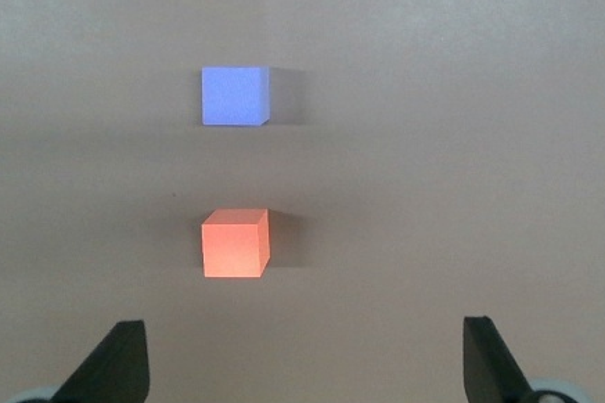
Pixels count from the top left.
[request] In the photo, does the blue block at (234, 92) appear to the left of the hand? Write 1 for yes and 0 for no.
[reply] 1
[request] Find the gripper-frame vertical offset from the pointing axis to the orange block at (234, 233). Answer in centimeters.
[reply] Down by 9.6 cm
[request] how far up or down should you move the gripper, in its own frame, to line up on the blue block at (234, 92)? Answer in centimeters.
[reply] Up by 5.6 cm
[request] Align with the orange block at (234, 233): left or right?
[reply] Left
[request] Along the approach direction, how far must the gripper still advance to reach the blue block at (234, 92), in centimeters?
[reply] 39.6 cm
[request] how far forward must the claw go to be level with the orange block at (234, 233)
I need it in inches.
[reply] 15.9 in
